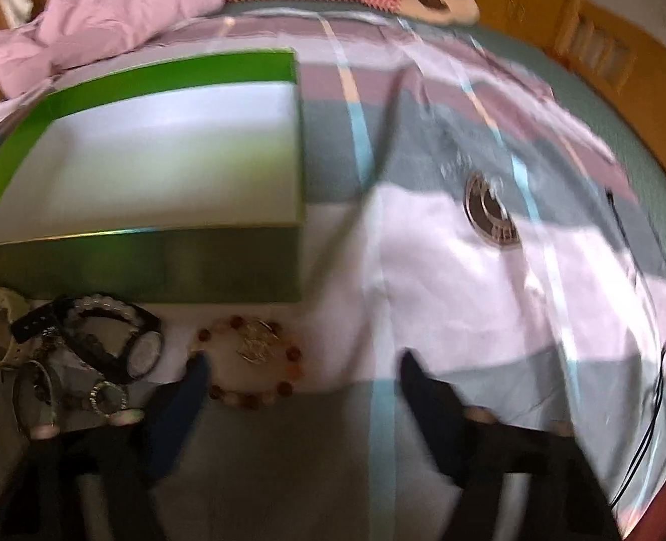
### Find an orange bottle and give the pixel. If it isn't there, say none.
none

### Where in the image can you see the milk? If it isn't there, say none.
none

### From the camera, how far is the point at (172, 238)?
11.4 centimeters.

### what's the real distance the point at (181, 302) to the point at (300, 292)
7.1 centimeters.

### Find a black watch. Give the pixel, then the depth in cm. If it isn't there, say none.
(133, 344), 12.5 centimeters

